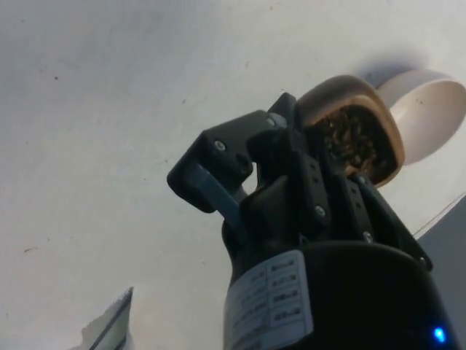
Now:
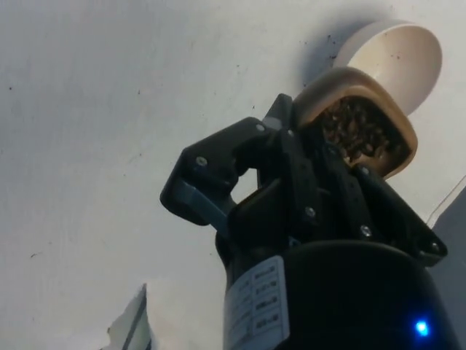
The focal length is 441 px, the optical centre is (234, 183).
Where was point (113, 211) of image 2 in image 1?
[123, 213]
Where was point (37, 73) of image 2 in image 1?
[89, 66]
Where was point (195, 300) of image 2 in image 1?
[176, 306]
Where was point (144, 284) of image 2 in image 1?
[131, 288]
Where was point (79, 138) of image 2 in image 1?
[111, 137]
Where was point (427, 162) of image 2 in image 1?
[413, 197]
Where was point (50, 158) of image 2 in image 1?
[76, 154]
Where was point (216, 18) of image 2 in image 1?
[277, 41]
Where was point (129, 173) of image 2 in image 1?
[150, 177]
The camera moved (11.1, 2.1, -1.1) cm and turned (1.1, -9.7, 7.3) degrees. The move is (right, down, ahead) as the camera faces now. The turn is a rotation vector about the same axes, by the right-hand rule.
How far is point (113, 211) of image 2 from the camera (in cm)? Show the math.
Same point in image 1: (123, 213)
Lens distortion: small
With the camera's turn undone = (123, 213) rotated by (-1.1, 9.7, -7.3) degrees = (205, 229)
Disparity in x = 205 − 113 = 92 px
Pixels from centre = 205 − 234 = -29 px
Depth = (focal length × move right − pixels from centre × move ahead) / disparity = (441 × 11.1 − (-29) × (-1.1)) / 92 = (4895.1 − 31.9) / 92 = 4863.2 / 92 = 52.9 cm
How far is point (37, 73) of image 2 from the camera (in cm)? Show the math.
Same point in image 1: (89, 66)
Lens distortion: small
With the camera's turn undone = (89, 66) rotated by (-1.1, 9.7, -7.3) degrees = (156, 94)
Disparity in x = 156 − 37 = 119 px
Pixels from centre = 156 − 234 = -78 px
Depth = (focal length × move right − pixels from centre × move ahead) / disparity = (441 × 11.1 − (-78) × (-1.1)) / 119 = (4895.1 − 85.8) / 119 = 4809.3 / 119 = 40.4 cm
